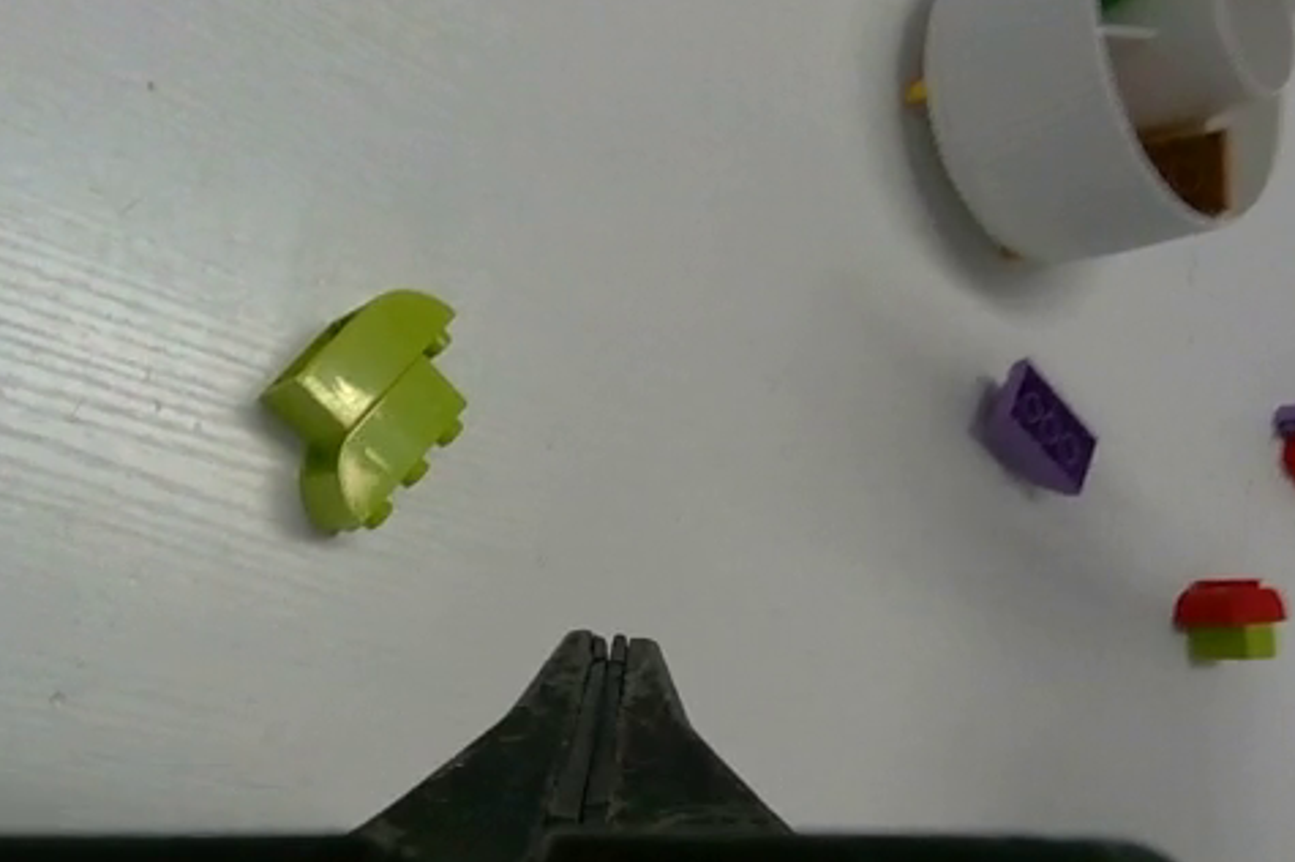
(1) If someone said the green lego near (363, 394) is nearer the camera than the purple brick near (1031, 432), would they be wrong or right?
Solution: Right
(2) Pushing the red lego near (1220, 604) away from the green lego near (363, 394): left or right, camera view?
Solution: Right
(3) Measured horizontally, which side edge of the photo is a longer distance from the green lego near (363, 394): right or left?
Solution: Right
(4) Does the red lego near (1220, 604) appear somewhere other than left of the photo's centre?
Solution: Yes
